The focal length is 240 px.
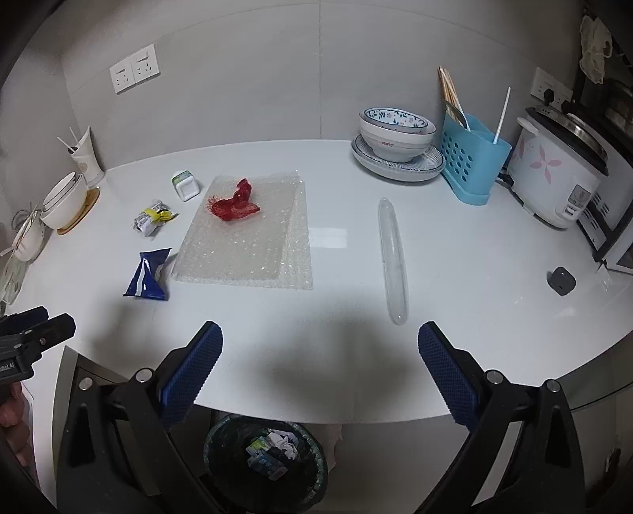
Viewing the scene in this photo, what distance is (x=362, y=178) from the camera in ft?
1.404

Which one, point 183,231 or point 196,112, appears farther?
point 196,112

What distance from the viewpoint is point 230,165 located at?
0.469m

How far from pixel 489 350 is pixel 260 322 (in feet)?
0.915

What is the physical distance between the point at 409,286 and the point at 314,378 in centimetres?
15.9

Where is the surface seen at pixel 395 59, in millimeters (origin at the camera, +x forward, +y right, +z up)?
(355, 150, 405)

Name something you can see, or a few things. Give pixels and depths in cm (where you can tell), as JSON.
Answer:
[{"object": "black bin", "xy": [265, 458]}, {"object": "rice cooker", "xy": [558, 174]}, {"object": "blue utensil basket", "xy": [472, 157], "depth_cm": 33.7}, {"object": "clear plastic tube", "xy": [391, 260]}, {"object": "blue wrapper", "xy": [148, 272], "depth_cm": 25.8}, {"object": "bubble wrap sheet", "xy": [249, 237], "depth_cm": 33.9}]

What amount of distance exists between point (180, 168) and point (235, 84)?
236mm

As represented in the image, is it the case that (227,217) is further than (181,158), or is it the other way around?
(181,158)

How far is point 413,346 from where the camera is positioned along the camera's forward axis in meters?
0.243

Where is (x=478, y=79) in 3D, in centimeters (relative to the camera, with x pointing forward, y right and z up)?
(34.6, 35.0, 40.1)

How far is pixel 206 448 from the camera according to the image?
388 millimetres

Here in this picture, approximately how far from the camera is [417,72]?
371 millimetres

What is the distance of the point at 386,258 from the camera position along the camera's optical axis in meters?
0.315

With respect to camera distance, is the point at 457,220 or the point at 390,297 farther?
the point at 457,220

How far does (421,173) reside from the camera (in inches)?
15.00

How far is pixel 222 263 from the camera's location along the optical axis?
1.021 ft

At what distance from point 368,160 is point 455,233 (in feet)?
0.635
